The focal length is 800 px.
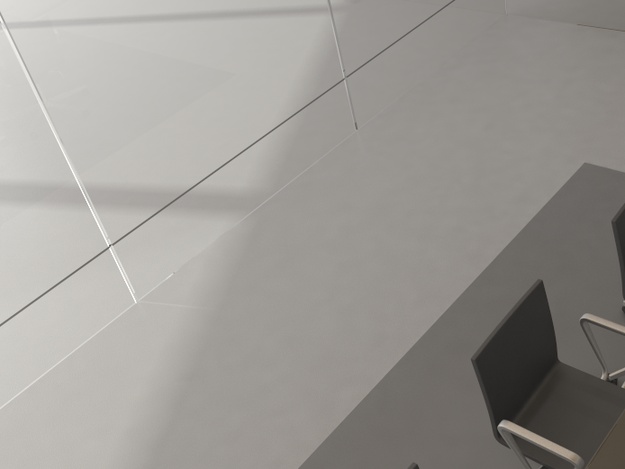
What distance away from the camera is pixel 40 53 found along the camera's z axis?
11.8ft

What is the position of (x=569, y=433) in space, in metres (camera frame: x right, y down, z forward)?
(0.86, 0.66, 2.64)

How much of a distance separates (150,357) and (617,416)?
229 centimetres

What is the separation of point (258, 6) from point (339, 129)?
109cm

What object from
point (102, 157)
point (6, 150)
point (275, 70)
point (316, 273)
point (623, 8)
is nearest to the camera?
point (6, 150)

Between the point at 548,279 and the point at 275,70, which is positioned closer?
the point at 548,279

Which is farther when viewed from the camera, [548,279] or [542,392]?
[548,279]

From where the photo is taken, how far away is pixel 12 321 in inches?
153

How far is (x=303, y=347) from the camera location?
12.6 ft

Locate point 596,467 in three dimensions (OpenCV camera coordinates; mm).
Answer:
(787, 646, 2187)

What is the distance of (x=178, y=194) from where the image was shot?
4388mm

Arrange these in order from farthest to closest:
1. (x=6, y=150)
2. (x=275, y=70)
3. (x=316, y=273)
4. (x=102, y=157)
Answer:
(x=275, y=70) > (x=316, y=273) > (x=102, y=157) > (x=6, y=150)

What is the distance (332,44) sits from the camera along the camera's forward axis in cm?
491

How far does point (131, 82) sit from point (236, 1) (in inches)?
29.9

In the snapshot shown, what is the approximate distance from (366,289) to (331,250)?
15.8 inches

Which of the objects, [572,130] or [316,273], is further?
[572,130]

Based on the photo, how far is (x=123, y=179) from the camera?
4104 mm

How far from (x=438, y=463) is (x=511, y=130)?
97.1 inches

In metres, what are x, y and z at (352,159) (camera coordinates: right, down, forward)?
(0.26, -0.47, 5.05)

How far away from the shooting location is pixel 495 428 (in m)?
2.65

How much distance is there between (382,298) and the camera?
399cm

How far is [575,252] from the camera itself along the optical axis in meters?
3.92

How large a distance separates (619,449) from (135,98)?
281cm
